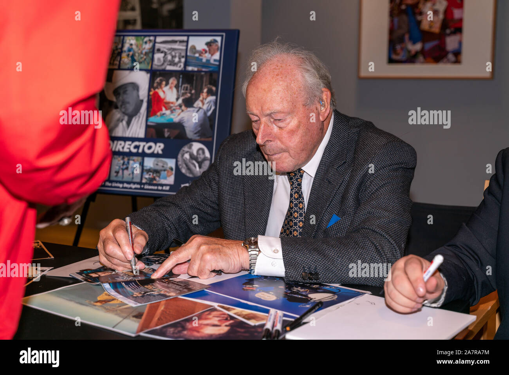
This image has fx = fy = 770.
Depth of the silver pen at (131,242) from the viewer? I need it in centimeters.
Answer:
147.6 centimeters
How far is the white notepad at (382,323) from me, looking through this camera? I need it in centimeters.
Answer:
121.9 centimeters
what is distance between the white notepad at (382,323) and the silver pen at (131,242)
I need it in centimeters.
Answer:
51.9 centimeters
